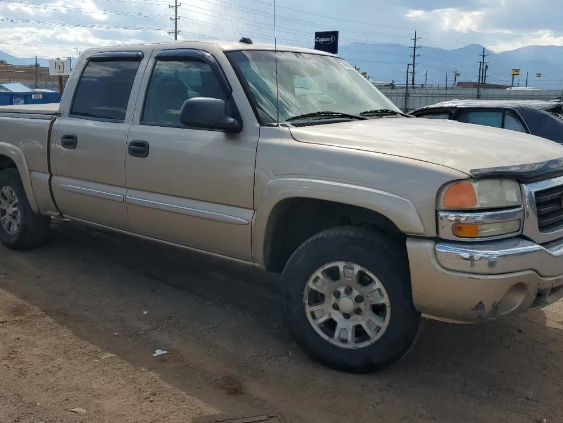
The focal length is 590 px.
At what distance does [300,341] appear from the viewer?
3655mm

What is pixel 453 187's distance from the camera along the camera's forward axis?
3054 mm

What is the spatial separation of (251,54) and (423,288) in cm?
218

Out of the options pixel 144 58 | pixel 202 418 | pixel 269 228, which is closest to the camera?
pixel 202 418

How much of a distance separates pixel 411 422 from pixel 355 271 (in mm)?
856

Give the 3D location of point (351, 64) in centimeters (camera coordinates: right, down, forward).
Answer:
(64, -133, 532)

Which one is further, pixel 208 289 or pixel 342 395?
pixel 208 289

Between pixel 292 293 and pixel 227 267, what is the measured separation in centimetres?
210

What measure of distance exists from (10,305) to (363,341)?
113 inches

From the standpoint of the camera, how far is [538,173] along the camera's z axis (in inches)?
128

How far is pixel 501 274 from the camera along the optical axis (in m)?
3.03

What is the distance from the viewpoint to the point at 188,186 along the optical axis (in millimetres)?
4171

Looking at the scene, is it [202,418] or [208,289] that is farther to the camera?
[208,289]

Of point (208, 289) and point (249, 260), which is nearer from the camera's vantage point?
point (249, 260)

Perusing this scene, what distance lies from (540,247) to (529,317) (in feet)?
5.15

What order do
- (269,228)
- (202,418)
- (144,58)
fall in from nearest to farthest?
1. (202,418)
2. (269,228)
3. (144,58)

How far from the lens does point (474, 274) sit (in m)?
3.01

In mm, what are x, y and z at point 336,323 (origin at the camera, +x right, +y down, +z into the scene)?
(330, 678, 3553)

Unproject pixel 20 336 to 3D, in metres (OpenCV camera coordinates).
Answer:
(-1.81, 0.87, 4.05)

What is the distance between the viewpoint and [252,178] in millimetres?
3809

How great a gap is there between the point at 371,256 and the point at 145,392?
4.90ft

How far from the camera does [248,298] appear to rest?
484cm

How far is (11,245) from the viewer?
602cm
